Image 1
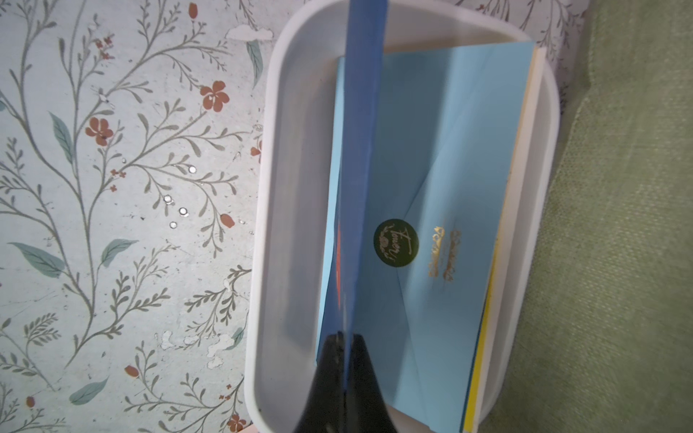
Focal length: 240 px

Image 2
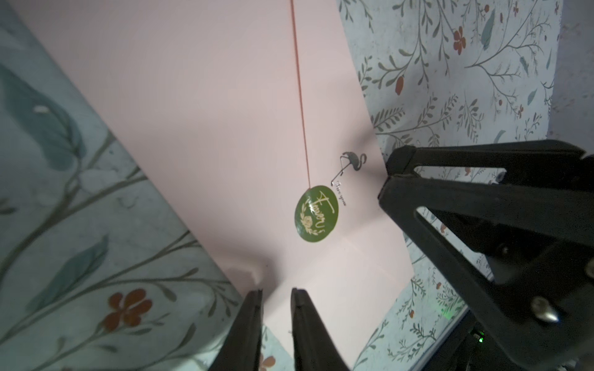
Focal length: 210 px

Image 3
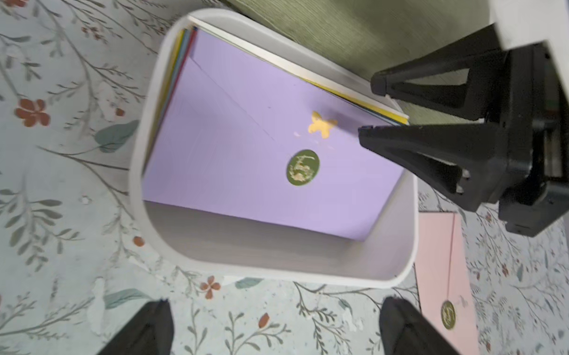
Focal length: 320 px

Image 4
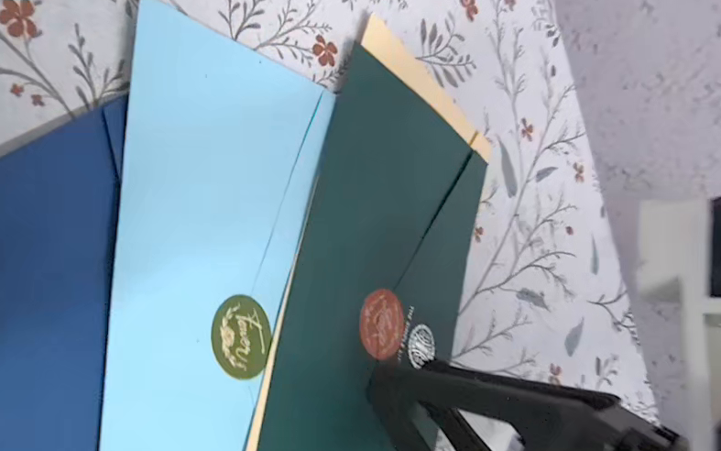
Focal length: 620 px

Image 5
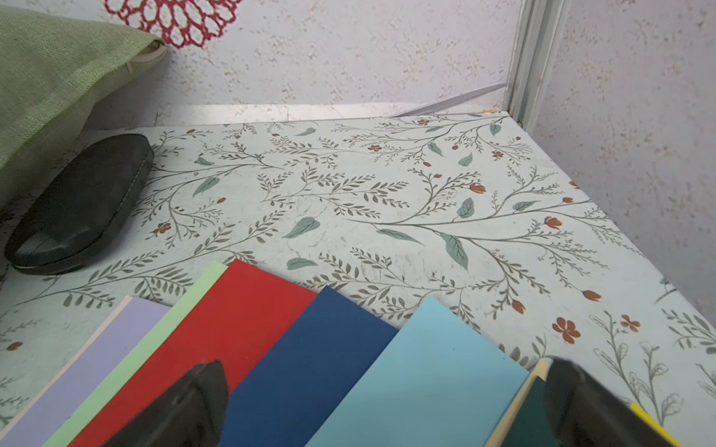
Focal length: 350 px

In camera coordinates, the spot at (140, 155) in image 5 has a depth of thirty-four centimetres.
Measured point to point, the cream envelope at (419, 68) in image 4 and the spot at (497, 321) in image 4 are thirteen centimetres apart.
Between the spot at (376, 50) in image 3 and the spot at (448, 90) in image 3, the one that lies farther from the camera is the spot at (376, 50) in image 3.
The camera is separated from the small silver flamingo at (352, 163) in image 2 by eleven centimetres.
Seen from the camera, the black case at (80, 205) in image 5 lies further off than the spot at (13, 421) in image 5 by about seven centimetres.
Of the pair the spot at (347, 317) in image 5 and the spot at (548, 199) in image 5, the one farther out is the spot at (548, 199) in image 5.
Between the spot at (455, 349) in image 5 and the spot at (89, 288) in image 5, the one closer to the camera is the spot at (455, 349) in image 5.
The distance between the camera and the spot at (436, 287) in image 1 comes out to fifteen centimetres.
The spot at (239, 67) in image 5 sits forty-six centimetres from the camera.
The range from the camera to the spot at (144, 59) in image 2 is six centimetres.
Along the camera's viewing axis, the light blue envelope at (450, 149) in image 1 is fourteen centimetres out.
